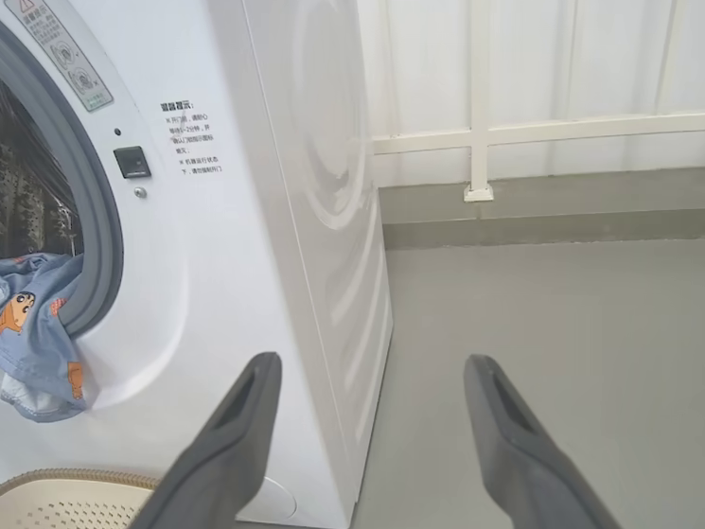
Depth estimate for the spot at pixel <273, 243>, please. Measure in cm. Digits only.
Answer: 35.9
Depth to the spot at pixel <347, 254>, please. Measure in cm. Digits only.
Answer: 57.6
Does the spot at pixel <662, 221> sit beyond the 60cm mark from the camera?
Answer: Yes
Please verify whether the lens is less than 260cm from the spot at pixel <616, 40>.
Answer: Yes
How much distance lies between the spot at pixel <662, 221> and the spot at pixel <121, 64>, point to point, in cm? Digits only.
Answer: 115.3
